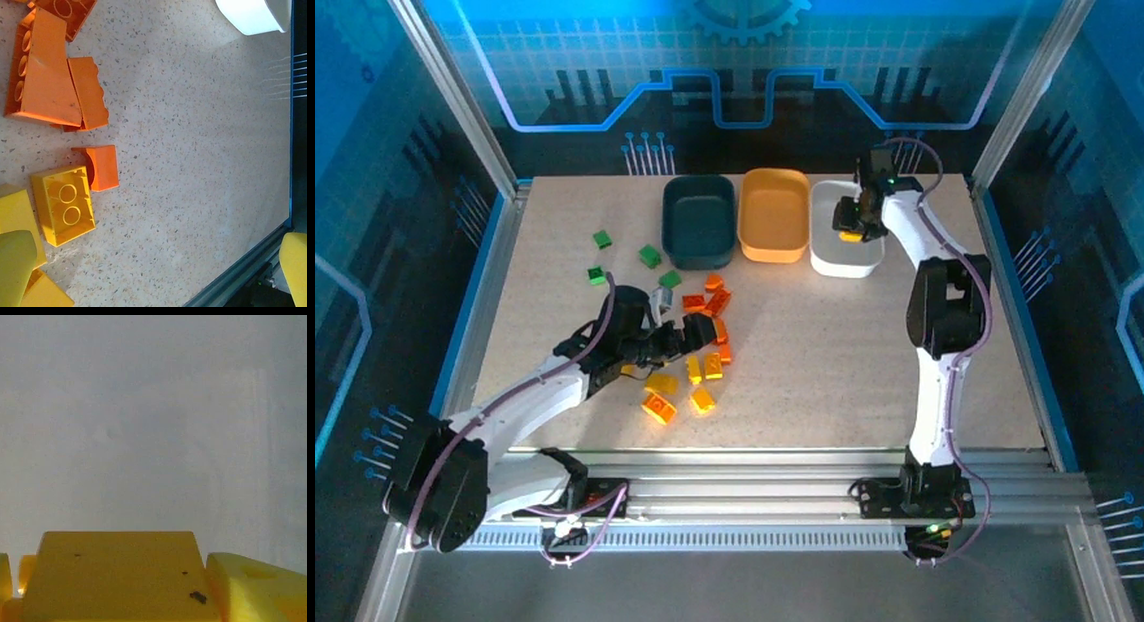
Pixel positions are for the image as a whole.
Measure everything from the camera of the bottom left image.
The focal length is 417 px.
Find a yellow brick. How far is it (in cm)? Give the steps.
Pixel: (114, 590)
Edge pixels: (24, 600), (210, 600)
Size in the image = 210 - 24 = 186 px
Real size ~ 3.4 cm
Distance from the camera = focal length * real size / size in the image = 417 * 3.4 / 186 = 7.6 cm
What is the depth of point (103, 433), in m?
0.181
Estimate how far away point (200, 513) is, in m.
0.174
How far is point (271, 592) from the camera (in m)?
0.070
